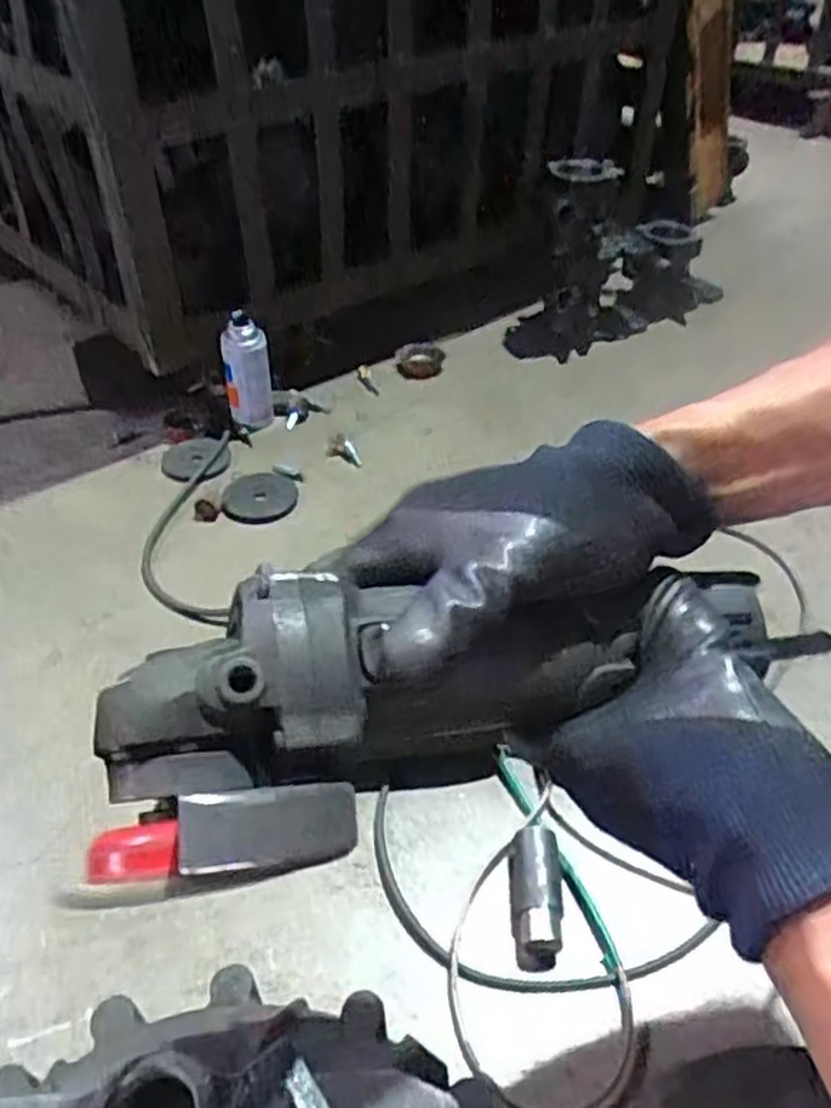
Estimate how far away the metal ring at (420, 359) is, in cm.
129.3
